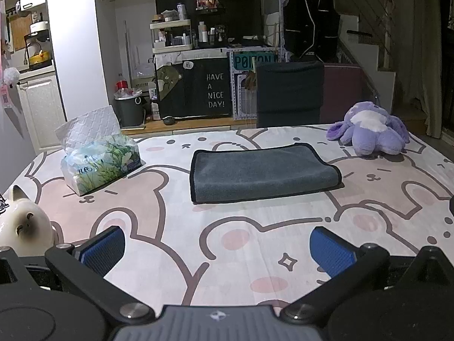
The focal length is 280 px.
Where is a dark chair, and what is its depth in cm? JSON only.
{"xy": [289, 94], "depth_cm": 138.0}
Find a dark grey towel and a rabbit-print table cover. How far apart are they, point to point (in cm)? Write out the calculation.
Dark grey towel: pixel (263, 173), depth ≈ 57.1 cm
Rabbit-print table cover: pixel (218, 239), depth ≈ 42.8 cm
Offset across the image ≈ 13.5 cm
Depth offset = 57.1 - 42.8 = 14.3 cm
Total distance = sqrt(offset across the image^2 + depth offset^2) = sqrt(13.5^2 + 14.3^2) = 19.7 cm
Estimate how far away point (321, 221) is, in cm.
44.5
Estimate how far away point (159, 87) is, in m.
2.238
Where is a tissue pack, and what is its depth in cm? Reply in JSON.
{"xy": [102, 162], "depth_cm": 56.0}
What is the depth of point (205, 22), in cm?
209.9
